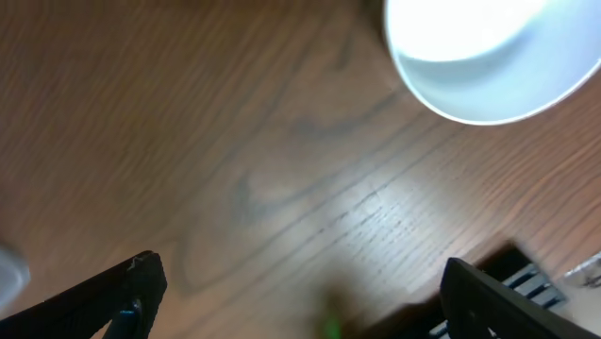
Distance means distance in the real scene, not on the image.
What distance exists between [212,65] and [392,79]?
0.384 ft

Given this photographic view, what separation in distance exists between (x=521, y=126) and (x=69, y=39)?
30.4 cm

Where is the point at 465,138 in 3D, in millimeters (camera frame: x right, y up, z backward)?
(118, 22, -218)

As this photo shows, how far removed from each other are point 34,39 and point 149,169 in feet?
0.337

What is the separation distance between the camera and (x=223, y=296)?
26.7 centimetres

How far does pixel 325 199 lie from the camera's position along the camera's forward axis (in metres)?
0.233

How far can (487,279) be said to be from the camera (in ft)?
0.251

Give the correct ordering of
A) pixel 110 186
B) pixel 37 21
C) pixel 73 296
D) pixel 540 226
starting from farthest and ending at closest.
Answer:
pixel 540 226, pixel 110 186, pixel 37 21, pixel 73 296

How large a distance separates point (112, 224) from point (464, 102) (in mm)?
264

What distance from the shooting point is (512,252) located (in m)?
0.258

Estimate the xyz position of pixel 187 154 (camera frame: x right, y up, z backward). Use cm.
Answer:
(-8.0, 1.1, -21.6)

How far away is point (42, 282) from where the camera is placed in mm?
255

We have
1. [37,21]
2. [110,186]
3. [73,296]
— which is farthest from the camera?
[110,186]

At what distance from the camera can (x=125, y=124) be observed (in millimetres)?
207

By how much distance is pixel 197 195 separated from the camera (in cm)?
22.9

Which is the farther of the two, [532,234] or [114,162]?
[532,234]

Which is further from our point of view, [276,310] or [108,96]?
[276,310]

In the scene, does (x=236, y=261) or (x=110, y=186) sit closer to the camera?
(x=110, y=186)

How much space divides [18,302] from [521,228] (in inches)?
16.98

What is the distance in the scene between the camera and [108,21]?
0.182 metres

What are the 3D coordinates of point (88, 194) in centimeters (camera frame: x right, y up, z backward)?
(-15.9, -1.8, -22.6)

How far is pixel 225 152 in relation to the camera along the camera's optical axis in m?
0.217

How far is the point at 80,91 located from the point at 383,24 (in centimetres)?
19.9
